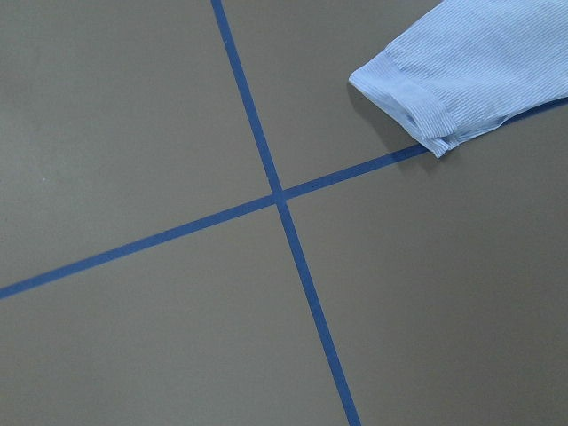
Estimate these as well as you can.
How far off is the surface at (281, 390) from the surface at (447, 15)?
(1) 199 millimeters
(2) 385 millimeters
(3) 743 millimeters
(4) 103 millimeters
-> 2
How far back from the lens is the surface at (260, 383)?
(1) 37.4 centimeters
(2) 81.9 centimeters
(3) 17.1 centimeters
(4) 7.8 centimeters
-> 1
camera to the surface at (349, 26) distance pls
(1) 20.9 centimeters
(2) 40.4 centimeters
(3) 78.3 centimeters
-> 2
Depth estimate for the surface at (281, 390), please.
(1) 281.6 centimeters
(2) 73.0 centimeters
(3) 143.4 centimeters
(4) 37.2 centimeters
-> 4
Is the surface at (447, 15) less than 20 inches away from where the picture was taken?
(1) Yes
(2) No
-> 1
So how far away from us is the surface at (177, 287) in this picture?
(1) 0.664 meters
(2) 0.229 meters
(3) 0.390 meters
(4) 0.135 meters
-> 3
